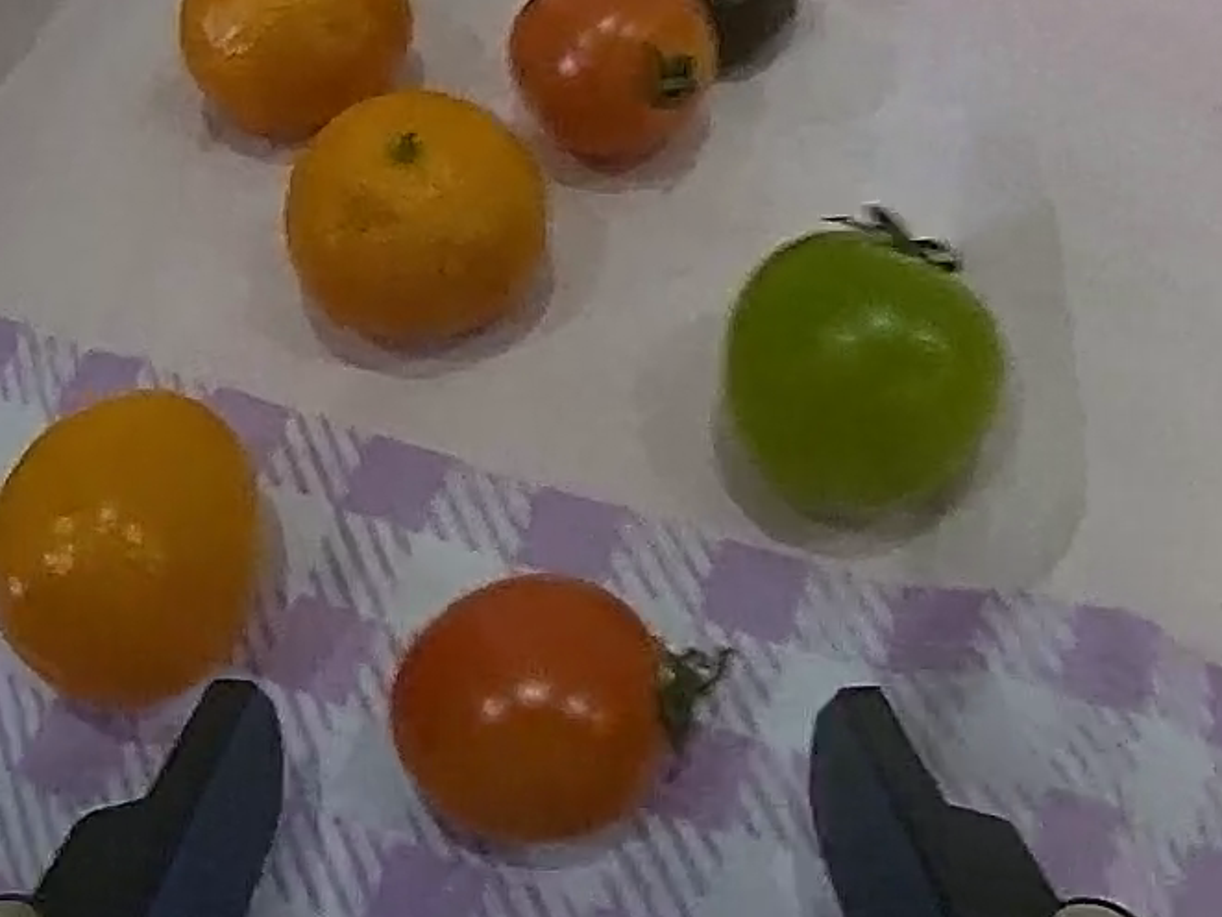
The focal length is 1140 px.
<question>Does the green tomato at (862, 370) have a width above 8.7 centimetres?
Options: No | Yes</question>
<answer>No</answer>
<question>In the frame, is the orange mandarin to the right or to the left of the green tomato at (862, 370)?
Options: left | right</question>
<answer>left</answer>
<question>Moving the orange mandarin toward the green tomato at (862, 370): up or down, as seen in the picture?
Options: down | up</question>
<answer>up</answer>
